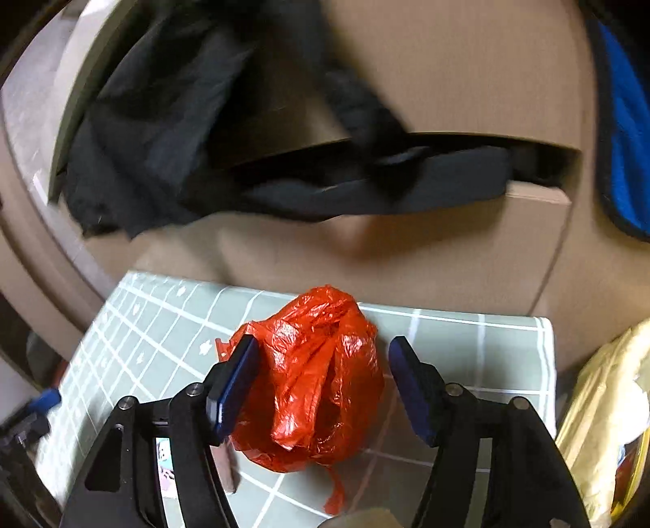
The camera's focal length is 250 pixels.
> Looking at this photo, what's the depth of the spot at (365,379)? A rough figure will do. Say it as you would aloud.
ten centimetres
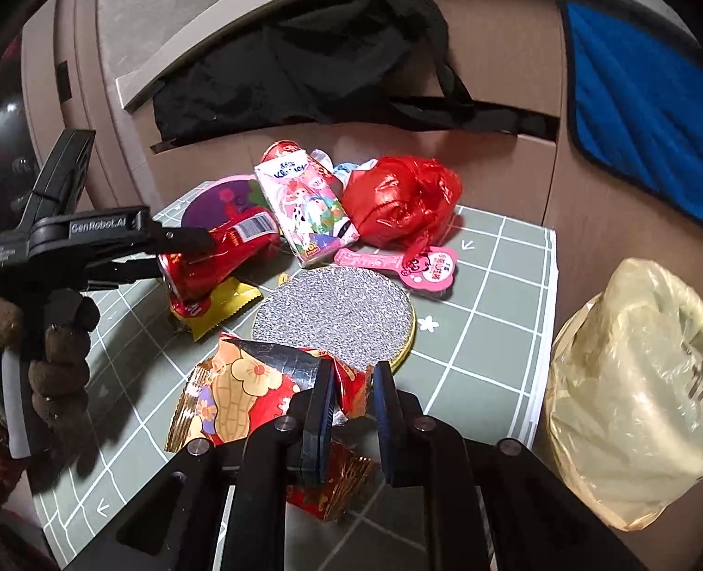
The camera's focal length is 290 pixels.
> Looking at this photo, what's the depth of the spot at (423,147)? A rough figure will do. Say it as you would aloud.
twenty-eight centimetres
